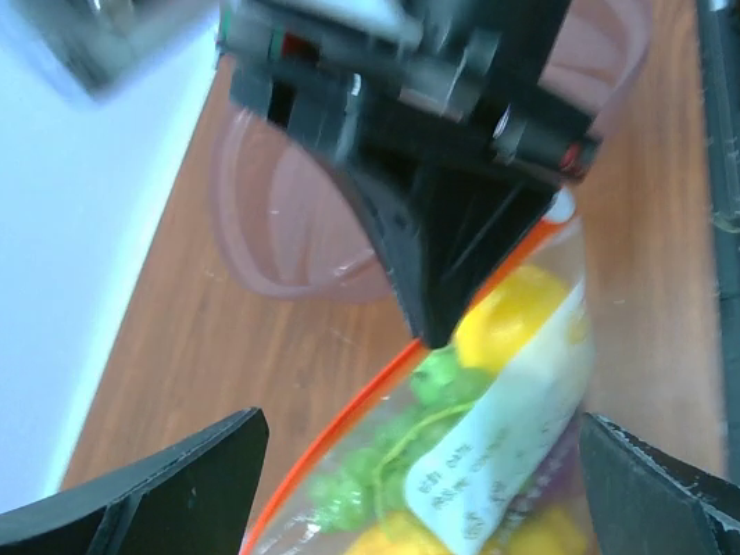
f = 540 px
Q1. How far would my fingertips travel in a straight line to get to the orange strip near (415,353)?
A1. 76 millimeters

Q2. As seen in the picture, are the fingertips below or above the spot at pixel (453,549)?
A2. above

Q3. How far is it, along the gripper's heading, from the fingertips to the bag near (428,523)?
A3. 15 millimeters

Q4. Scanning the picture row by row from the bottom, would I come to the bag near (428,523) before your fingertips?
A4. yes

